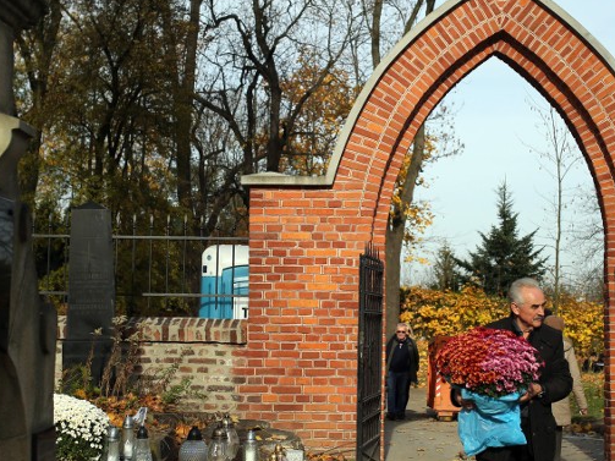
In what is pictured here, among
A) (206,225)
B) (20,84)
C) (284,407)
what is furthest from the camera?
(206,225)

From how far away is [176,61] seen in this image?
2323cm

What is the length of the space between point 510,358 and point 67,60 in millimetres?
16831

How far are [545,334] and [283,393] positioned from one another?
455 centimetres

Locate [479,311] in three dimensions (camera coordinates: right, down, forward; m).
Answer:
(4.48, 2.10, 26.74)

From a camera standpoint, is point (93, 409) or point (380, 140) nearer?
point (93, 409)

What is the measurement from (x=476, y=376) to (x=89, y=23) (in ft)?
59.4

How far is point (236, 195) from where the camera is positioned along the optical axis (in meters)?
32.3

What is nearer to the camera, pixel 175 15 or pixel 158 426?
pixel 158 426

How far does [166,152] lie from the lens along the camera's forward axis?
23.9 meters

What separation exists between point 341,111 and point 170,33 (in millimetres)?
7516

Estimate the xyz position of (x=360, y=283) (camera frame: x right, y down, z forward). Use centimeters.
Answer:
(53, 53, 1046)

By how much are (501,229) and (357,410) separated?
3255 cm

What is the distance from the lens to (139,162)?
2320 centimetres

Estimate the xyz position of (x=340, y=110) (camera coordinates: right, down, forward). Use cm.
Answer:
(95, -343, 2961)

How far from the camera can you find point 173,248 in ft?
60.5

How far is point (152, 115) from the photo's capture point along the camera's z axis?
73.4ft

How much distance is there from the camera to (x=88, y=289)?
36.8 ft

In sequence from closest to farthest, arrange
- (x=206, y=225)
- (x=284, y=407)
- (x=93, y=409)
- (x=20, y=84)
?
(x=93, y=409), (x=284, y=407), (x=20, y=84), (x=206, y=225)

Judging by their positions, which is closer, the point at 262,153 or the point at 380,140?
the point at 380,140

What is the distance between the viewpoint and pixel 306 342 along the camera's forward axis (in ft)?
36.0

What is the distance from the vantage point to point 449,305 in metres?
27.4

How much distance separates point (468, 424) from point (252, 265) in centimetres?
485
